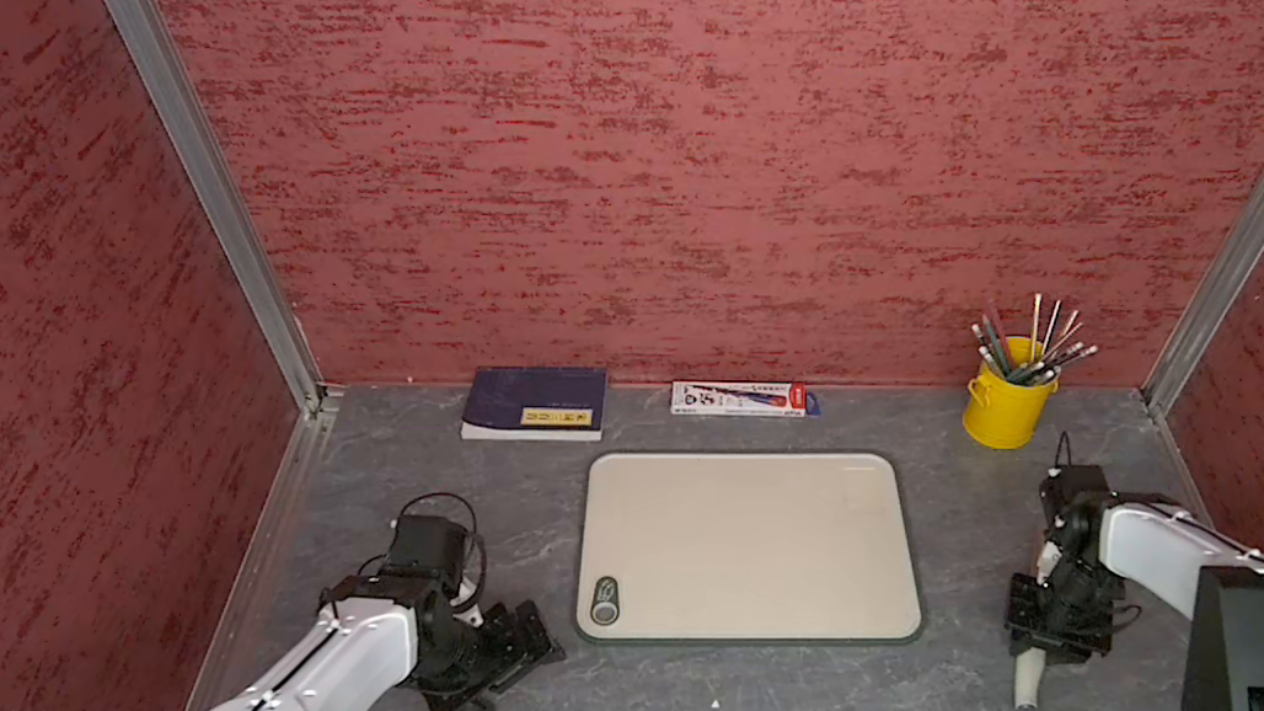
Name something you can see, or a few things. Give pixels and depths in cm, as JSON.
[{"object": "bundle of pencils", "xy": [1055, 338], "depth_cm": 110.6}, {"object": "dark blue notebook", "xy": [502, 402], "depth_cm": 120.9}, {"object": "yellow pencil cup", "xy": [1003, 411], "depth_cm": 114.1}, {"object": "white red blue box", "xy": [712, 397], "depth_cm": 120.2}]
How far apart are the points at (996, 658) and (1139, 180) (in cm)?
57.0
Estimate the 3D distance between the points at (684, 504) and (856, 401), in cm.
30.2
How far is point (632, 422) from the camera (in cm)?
120.5
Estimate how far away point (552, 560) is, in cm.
105.9
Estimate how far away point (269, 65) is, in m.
0.919
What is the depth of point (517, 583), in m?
1.040
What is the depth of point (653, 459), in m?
1.153
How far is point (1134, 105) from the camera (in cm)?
94.7
